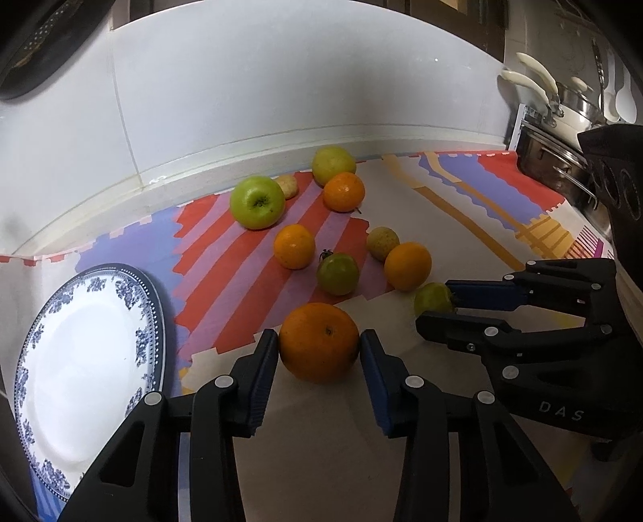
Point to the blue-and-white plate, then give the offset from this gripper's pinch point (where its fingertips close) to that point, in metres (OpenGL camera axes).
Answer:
(149, 309), offset (-0.119, 0.009, -0.012)

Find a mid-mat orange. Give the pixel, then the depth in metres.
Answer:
[294,246], 0.171 metres

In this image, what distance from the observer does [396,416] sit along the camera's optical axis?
0.07 metres

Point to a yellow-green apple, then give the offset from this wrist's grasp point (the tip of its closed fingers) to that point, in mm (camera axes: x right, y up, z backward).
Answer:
(334, 165), offset (16, 149, -113)

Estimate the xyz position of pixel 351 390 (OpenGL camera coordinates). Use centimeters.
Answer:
(1.7, -6.4, -12.3)

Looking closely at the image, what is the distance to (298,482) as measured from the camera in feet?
0.29

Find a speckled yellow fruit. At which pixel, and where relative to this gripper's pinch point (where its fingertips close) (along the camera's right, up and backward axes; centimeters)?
(383, 243), offset (4.8, 5.7, -4.8)

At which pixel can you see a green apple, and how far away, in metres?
(257, 203), 0.196 metres

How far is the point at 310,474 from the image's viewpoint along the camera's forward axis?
0.09 metres

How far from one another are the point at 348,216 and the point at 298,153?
106mm

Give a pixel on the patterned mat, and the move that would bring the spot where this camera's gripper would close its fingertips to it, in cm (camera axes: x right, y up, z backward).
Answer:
(462,249), offset (13.5, 5.7, -7.2)

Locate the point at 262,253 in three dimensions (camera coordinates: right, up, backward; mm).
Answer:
(-46, 16, -199)

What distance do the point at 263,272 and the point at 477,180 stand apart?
0.36 metres

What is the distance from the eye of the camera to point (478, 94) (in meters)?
0.30

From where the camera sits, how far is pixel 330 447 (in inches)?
3.98

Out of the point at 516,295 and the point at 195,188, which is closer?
the point at 516,295

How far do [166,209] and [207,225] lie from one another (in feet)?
0.23

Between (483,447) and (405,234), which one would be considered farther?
(405,234)

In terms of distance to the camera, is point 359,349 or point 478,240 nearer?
point 359,349

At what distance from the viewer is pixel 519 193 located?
1.024 feet

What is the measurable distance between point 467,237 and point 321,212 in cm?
15.2

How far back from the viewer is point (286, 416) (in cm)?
11.3

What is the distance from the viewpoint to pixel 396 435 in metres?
0.06
